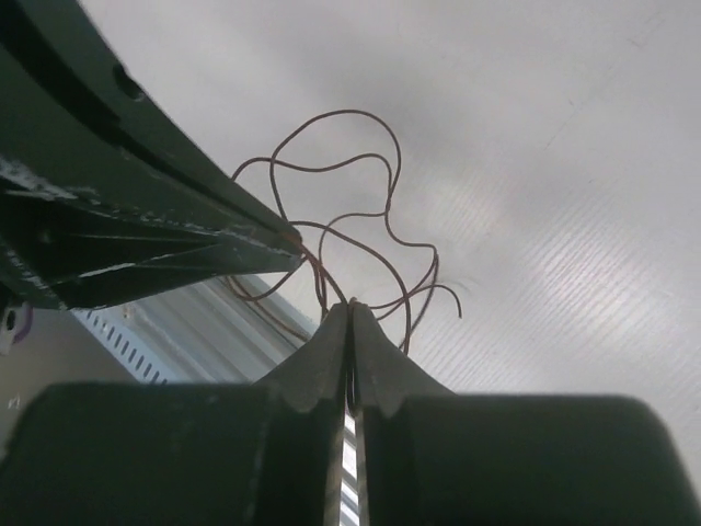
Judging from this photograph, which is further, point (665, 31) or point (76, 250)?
point (665, 31)

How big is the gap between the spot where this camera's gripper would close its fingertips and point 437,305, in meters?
0.16

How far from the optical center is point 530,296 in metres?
0.28

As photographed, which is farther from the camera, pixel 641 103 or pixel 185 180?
pixel 641 103

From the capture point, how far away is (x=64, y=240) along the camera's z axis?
0.394 feet

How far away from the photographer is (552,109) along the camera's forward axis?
0.863ft

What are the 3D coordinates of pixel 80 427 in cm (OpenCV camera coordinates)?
(-2.1, 1.3, 3.2)

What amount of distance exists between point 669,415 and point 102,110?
12.53 inches

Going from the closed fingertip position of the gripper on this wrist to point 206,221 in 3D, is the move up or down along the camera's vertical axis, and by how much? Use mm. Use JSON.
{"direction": "up", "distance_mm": 29}

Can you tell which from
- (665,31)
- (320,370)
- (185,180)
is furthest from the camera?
(665,31)

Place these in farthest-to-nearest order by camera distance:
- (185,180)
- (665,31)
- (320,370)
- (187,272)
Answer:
(665,31) → (187,272) → (185,180) → (320,370)

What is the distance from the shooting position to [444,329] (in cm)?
29.7

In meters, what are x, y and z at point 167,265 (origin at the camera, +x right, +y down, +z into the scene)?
(-0.063, 0.001, 0.142)

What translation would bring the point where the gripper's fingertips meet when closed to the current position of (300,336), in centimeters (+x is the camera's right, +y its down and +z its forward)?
(-4.1, 4.1, 18.8)

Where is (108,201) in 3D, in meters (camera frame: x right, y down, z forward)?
(-0.055, -0.014, 0.095)

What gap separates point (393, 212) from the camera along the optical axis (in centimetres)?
30.2

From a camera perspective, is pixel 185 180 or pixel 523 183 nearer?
pixel 185 180

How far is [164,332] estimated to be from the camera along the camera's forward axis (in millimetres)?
384

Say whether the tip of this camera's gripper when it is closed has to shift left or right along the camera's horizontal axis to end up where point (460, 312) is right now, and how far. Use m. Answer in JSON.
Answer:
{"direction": "right", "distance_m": 0.074}

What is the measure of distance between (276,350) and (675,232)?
0.28 metres

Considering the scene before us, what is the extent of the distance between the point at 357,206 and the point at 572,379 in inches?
7.22

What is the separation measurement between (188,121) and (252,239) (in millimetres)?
261

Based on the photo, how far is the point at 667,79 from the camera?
0.24 metres

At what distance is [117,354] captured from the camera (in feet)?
1.35

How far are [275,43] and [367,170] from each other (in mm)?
121

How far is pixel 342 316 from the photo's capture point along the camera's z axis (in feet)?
0.42

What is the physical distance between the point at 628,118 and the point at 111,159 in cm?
27.3
